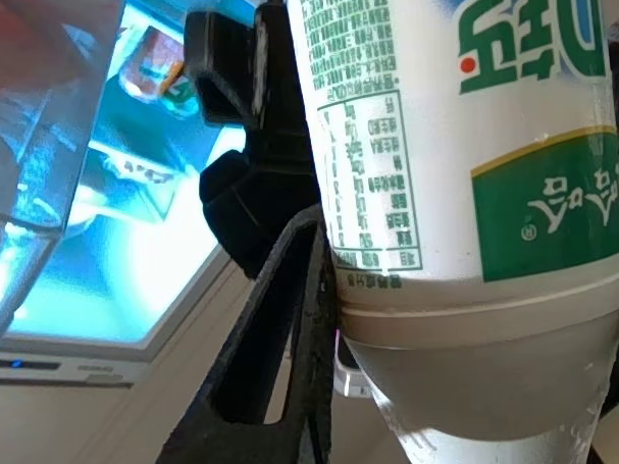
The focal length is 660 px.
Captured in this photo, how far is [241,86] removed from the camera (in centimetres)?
20.9

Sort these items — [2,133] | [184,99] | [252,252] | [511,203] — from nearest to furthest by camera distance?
[511,203] → [2,133] → [252,252] → [184,99]

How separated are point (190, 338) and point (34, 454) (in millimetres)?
312

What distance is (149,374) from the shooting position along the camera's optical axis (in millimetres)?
1159

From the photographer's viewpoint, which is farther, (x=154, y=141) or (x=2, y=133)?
(x=154, y=141)

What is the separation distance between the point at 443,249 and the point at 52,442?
1.209 meters

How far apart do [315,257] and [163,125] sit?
3.213ft

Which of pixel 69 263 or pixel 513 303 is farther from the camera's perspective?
pixel 69 263

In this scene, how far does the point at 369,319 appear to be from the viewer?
93 millimetres

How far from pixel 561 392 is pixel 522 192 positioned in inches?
1.20

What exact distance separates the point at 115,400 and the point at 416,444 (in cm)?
114.0

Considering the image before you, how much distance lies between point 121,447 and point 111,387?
6.96 inches

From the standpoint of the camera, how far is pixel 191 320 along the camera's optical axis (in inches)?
44.33

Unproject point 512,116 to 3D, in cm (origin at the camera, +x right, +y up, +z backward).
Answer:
(2.6, 1.5, -8.1)

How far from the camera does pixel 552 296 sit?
8.3cm

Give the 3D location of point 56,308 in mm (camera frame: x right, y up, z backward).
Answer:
(-370, -116, -1066)

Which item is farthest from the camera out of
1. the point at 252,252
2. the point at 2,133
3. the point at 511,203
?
the point at 252,252

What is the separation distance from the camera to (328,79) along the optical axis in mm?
93

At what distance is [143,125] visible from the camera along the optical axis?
102.9cm

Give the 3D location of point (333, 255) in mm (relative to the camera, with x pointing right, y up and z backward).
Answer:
(4, -4, -101)

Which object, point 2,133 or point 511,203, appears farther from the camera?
point 2,133

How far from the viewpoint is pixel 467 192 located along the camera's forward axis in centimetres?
8.3

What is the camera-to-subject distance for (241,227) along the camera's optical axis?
303 mm
